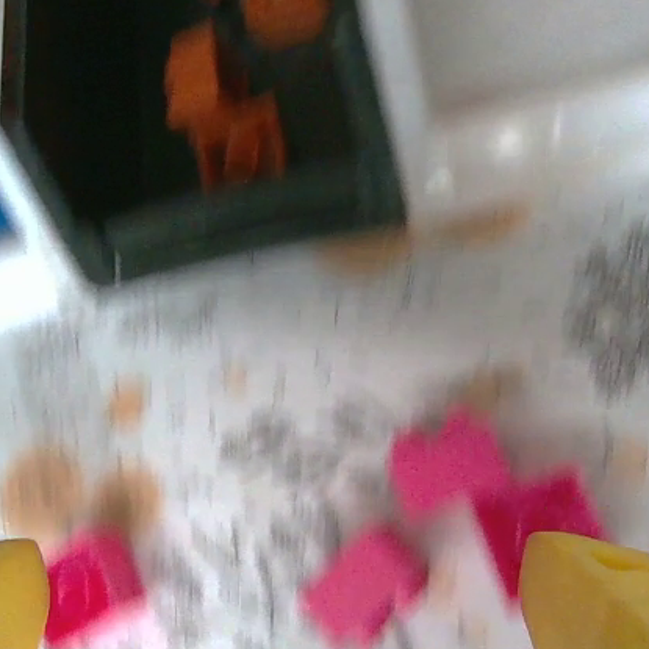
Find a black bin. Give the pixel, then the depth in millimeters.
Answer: (196, 100), 229 millimeters
